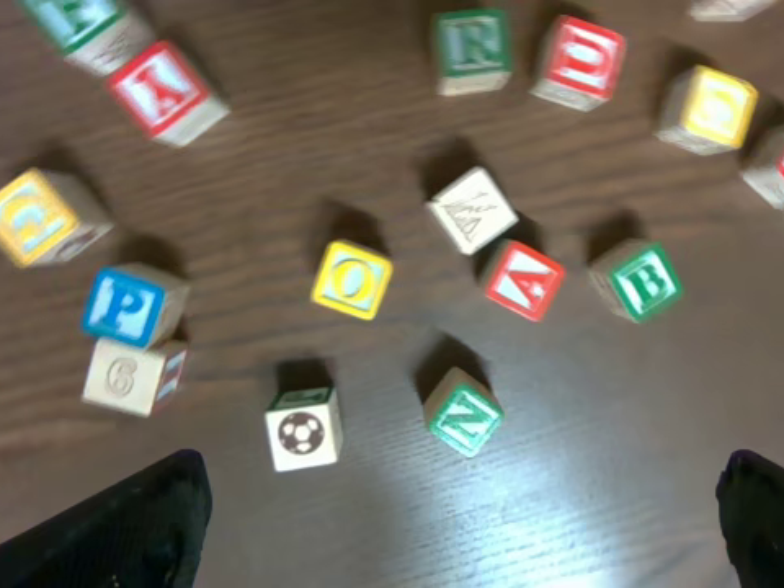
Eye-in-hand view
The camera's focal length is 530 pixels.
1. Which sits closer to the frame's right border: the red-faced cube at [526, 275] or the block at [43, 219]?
the red-faced cube
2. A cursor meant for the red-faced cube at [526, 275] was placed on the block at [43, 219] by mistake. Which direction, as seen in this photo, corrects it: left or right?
right
